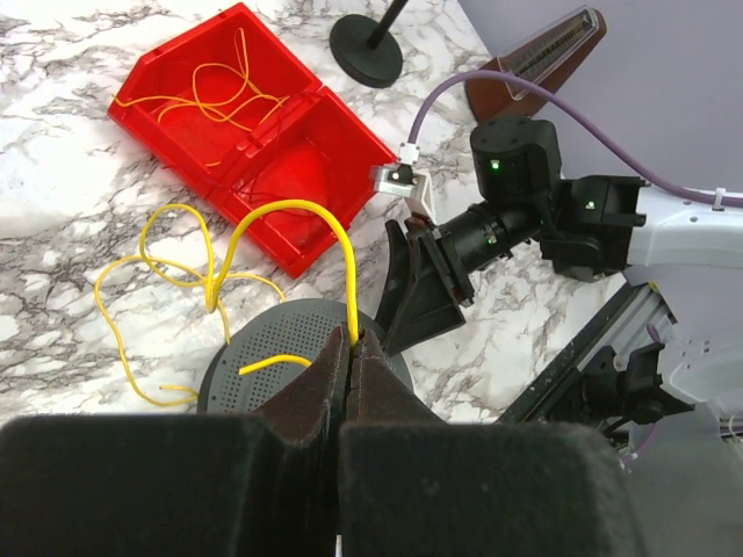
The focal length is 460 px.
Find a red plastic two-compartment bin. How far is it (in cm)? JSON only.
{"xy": [314, 151], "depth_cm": 56.1}
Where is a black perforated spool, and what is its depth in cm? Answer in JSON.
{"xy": [295, 327], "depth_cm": 41.8}
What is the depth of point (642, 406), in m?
0.570
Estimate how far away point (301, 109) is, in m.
0.477
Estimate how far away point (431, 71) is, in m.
0.723
